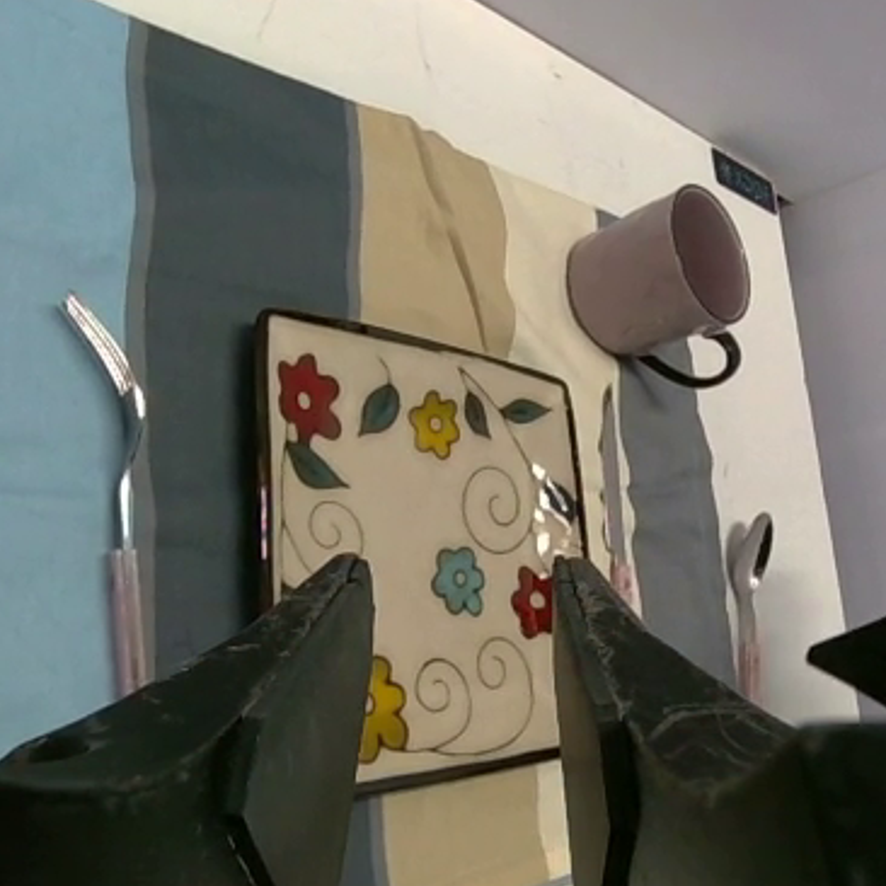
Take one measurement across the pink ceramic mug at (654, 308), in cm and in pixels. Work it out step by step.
True size ≈ 11.2 cm
Edges: (593, 339), (747, 263)
Size in the image = sqrt((747 - 593)^2 + (339 - 263)^2) = 172 px
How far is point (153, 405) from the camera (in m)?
0.385
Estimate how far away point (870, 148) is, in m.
0.840
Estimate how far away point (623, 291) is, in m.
0.584
